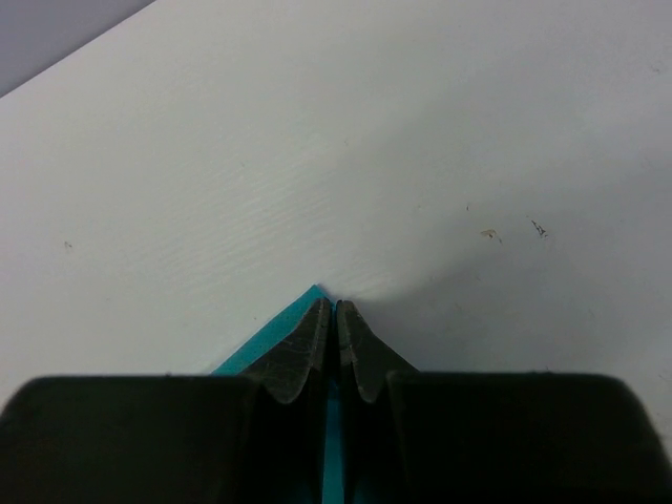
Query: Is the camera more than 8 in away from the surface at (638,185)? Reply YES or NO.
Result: NO.
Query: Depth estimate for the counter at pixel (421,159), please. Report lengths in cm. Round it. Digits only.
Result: 16
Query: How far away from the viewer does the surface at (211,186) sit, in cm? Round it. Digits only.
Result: 17
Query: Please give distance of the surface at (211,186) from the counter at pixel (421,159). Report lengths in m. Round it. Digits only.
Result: 0.09
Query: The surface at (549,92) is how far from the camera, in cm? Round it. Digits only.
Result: 15
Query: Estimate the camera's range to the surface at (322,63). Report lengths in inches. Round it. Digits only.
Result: 7
